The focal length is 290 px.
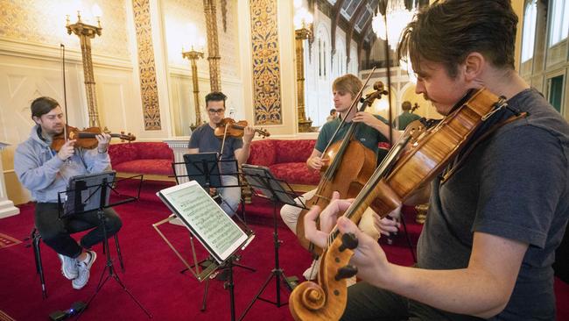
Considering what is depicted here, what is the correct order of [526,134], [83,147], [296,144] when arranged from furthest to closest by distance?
[296,144], [83,147], [526,134]

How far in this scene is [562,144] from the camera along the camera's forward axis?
0.62 meters

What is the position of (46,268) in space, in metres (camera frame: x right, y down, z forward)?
(-2.36, 1.07, 2.83)

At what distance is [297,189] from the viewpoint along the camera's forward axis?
12.9 feet

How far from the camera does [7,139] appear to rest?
4.90 meters

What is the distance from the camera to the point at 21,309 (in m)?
2.18

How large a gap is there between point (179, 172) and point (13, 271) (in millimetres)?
2376

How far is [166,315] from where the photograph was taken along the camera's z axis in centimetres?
207

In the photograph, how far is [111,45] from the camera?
6258mm

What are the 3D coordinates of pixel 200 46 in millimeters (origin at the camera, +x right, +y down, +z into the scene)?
(-1871, -2511, 6312)

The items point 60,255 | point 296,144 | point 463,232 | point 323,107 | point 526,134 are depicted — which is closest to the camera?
point 526,134

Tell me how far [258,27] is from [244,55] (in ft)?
1.70

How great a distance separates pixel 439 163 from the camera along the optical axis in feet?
2.43

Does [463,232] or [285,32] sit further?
[285,32]

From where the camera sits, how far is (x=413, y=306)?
984mm

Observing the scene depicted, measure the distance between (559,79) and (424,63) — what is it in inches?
141

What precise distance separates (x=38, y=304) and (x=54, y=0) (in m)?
5.71

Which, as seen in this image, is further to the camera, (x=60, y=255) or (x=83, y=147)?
(x=83, y=147)

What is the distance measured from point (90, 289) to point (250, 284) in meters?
1.37

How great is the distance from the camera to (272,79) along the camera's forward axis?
4.86m

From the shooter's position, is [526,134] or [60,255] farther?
[60,255]

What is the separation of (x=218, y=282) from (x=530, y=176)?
2379 mm

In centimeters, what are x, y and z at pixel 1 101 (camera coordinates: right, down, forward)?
(-476, -99, 479)
